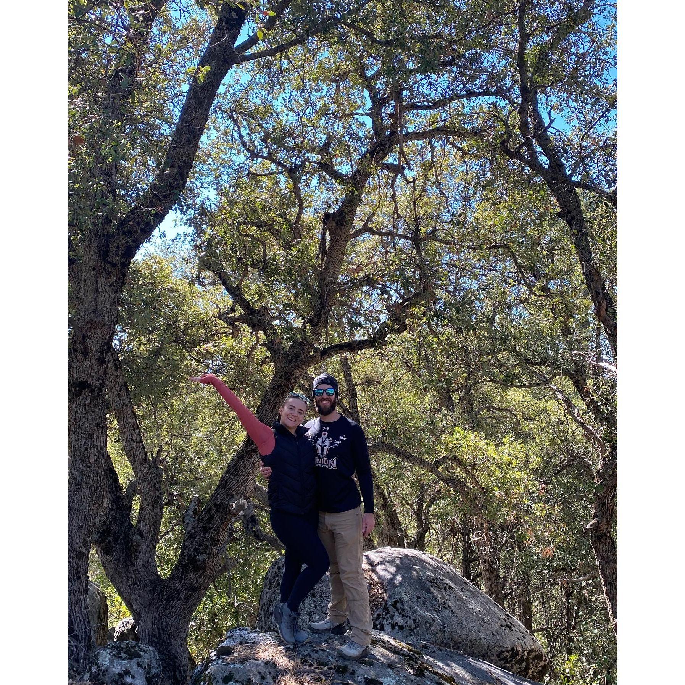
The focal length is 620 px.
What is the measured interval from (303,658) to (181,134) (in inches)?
230

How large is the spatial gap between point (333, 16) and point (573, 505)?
10.3m

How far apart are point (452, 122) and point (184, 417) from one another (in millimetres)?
7721

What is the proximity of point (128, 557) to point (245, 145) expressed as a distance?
6442mm

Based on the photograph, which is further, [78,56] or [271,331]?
[271,331]

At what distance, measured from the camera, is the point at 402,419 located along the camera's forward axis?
12203 mm

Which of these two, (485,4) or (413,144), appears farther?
(413,144)

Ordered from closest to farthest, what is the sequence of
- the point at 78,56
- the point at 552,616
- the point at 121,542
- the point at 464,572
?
the point at 78,56
the point at 121,542
the point at 464,572
the point at 552,616

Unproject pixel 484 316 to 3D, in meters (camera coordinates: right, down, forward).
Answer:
(2.18, -0.40, 9.52)

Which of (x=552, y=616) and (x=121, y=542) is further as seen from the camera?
(x=552, y=616)

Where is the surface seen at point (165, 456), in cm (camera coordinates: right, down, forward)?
(-340, 220, 1196)

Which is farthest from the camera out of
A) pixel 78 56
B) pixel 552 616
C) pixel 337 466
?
pixel 552 616

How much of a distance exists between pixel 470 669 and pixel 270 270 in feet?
18.2

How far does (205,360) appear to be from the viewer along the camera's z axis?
36.9 ft

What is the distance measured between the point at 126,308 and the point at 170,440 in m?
4.46

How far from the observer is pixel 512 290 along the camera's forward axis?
1245 centimetres

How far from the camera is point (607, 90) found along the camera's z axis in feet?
26.0

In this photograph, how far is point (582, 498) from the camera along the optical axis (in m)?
12.8

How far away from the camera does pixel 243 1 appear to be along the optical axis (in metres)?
7.32

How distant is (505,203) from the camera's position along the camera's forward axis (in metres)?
9.34

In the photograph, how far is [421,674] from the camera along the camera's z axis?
4.73 metres

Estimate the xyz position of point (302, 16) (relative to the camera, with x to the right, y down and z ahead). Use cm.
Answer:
(-48, -391, 746)

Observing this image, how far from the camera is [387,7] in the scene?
7.99 meters
